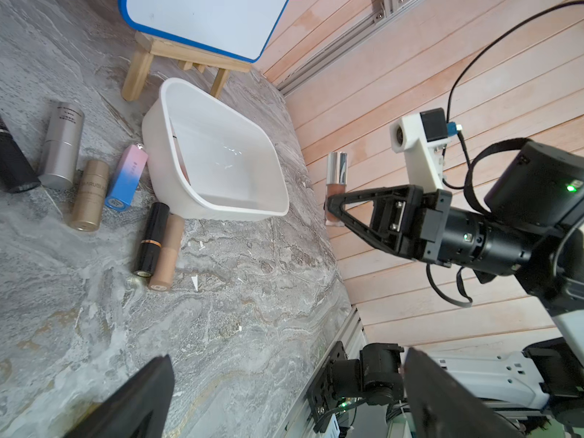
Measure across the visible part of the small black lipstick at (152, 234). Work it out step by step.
Actual size ≈ 7.8 cm
Opposite edges: (142, 276), (161, 203)
Size in pixels = √((161 − 142)² + (276 − 203)²) = 75 px
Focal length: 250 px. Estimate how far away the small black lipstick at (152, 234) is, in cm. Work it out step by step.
Distance from the camera = focal length × actual size ÷ size in pixels = 250 × 7.8 ÷ 75 = 26.0 cm
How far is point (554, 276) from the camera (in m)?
0.232
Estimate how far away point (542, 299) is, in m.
0.245
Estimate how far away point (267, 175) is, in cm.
46.4
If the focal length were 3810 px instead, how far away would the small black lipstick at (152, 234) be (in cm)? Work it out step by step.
Distance from the camera = focal length × actual size ÷ size in pixels = 3810 × 7.8 ÷ 75 = 396.2 cm
